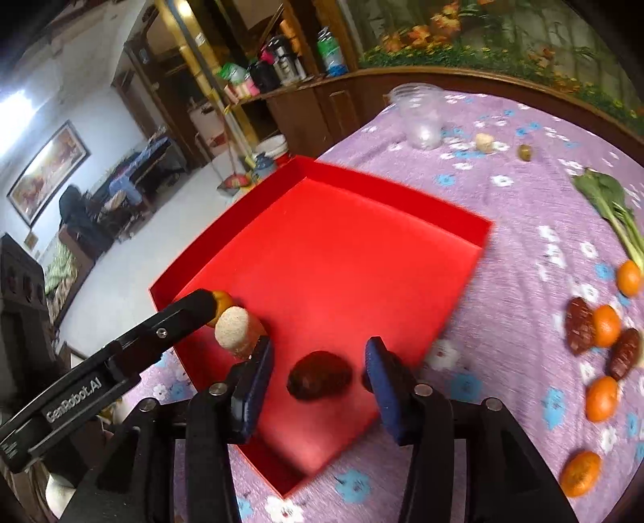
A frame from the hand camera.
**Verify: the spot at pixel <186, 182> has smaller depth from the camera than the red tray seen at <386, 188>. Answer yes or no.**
no

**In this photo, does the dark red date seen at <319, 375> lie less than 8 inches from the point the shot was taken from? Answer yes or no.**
yes

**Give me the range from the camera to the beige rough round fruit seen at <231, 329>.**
Around 6 inches.

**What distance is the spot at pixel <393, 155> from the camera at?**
About 12 inches from the camera.

